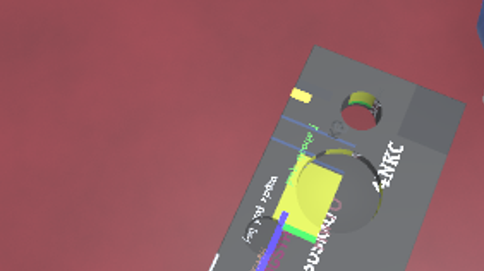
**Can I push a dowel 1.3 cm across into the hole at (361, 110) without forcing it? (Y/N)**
Y

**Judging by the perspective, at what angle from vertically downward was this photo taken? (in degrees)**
18

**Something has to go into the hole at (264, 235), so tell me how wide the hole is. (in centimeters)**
1.7

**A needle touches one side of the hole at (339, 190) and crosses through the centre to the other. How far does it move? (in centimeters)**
3.9

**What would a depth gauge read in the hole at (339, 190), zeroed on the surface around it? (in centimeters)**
0.8

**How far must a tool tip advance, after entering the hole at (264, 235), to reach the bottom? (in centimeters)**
0.8

